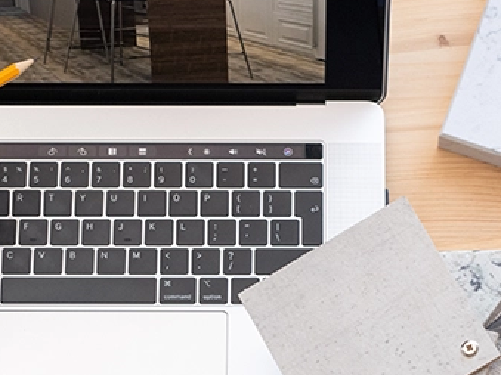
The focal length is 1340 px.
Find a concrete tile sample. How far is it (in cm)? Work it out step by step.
Position in the image: (368, 322)
Edges: (256, 325), (478, 319)
Size in the image = sqrt((478 - 256)^2 + (325 - 319)^2) = 222 px
Actual size ≈ 12.2 cm
Distance = focal length * actual size / size in the image = 1340 * 12.2 / 222 = 73.6 cm
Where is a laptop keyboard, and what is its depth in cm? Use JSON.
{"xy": [116, 226], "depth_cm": 82.1}
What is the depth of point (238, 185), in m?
0.822
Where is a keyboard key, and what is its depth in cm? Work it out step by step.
Position in the image: (79, 290)
Edges: (2, 290), (154, 290)
Size in the image = 154 - 2 = 152 px
Actual size ≈ 9.2 cm
Distance = focal length * actual size / size in the image = 1340 * 9.2 / 152 = 81.1 cm
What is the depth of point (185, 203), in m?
0.821
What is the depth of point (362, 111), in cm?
82.7
